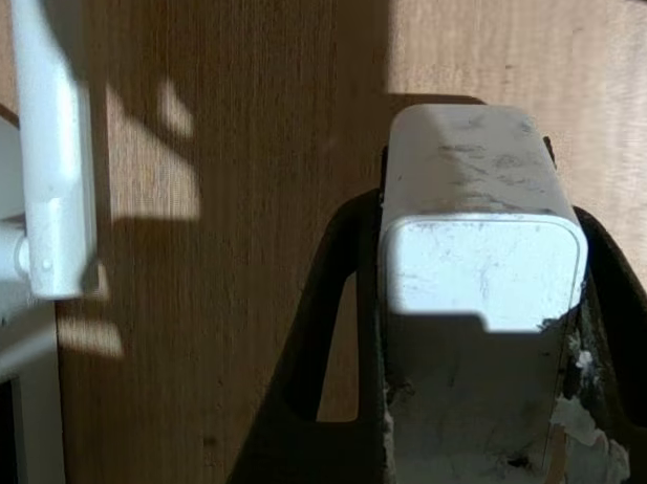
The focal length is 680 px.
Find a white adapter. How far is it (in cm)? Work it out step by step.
Location: (481, 251)
Opposite edges: (383, 298), (576, 306)
Size in the image = sqrt((576 - 383)^2 + (306 - 298)^2) = 193 px
True size ≈ 2.8 cm
Distance from the camera = focal length * true size / size in the image = 680 * 2.8 / 193 = 9.9 cm
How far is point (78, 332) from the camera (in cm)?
20.0
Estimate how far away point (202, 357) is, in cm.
19.5
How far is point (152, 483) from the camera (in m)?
0.20
